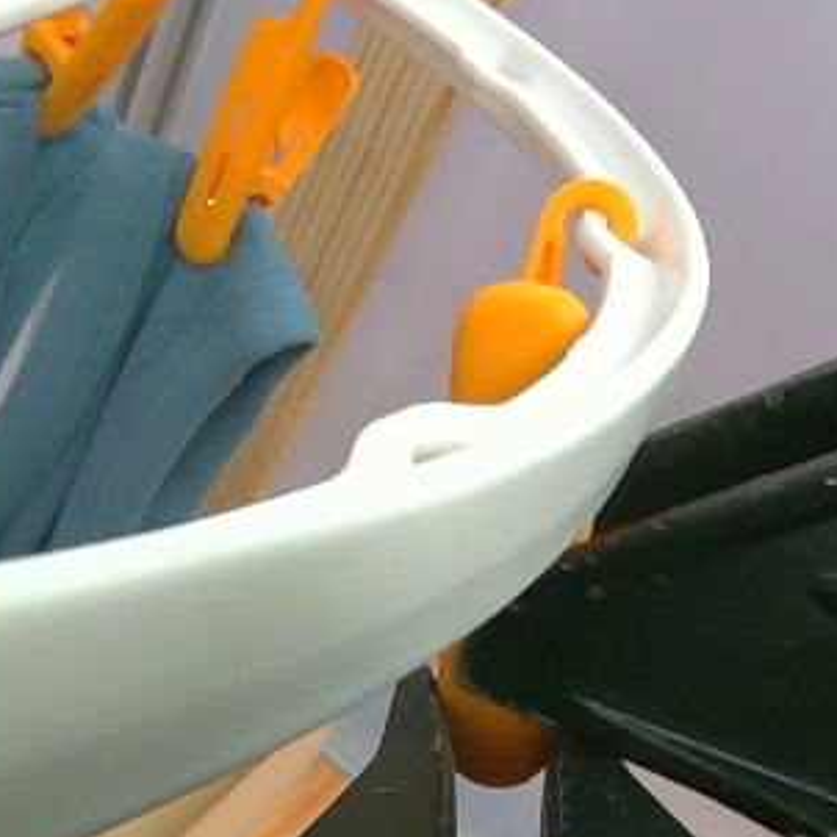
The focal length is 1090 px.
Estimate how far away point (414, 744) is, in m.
0.116
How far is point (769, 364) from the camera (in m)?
0.530
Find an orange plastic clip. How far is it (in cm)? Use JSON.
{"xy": [289, 92], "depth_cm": 20.7}
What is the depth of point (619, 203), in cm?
14.5
